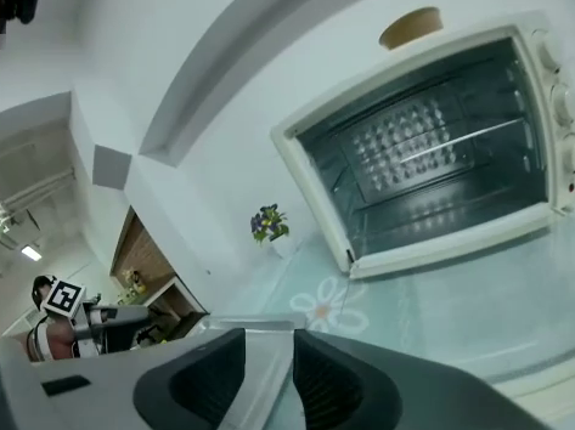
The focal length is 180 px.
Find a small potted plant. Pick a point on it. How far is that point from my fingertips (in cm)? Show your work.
Where the fingertips would meet: at (259, 328), depth ≈ 10.7 cm
Small potted plant: at (266, 222), depth ≈ 50.0 cm
Forward = object depth - fingertip depth = 50.0 - 10.7 = 39.3 cm
Right of the fingertips ≈ -0.3 cm
Down from the fingertips ≈ -10.5 cm
Straight-line distance = √(forward² + right² + down²) = √(39.3² + (-0.3)² + (-10.5)²) = 40.7 cm
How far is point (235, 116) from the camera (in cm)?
61.4
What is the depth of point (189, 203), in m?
0.950
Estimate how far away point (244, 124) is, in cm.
61.7
